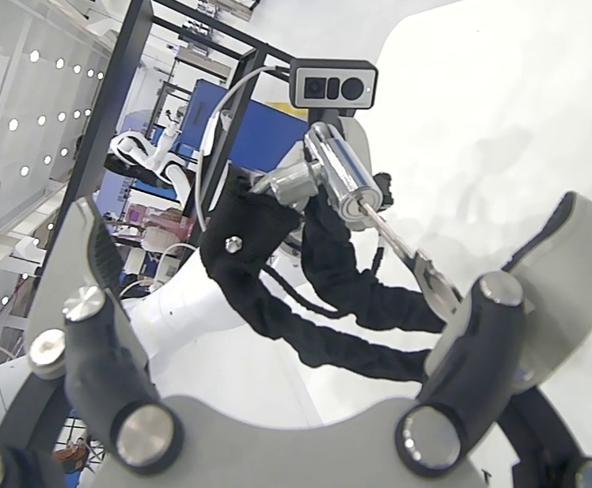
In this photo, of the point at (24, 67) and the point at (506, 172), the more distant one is the point at (24, 67).
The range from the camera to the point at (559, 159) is 0.31 meters.
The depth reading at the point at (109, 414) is 0.07 meters.
